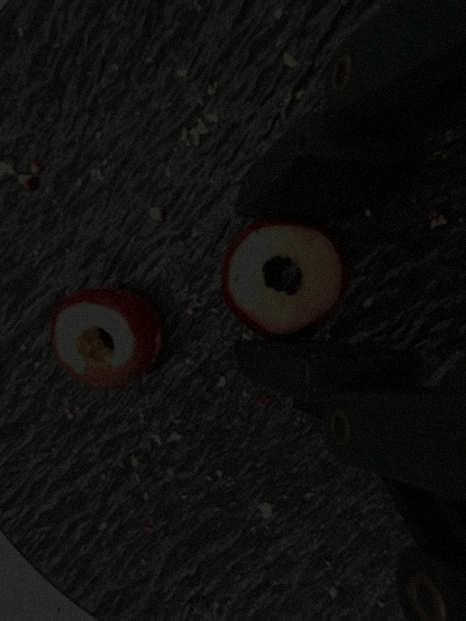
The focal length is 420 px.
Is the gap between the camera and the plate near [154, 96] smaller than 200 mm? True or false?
True.
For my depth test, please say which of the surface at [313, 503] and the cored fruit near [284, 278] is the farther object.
The surface at [313, 503].
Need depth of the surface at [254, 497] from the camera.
127 mm.
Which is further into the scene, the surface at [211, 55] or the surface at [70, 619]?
The surface at [70, 619].
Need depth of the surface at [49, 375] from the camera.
129 mm.
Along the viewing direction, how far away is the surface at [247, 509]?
128 mm.
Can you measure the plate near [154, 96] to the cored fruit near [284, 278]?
63 mm.
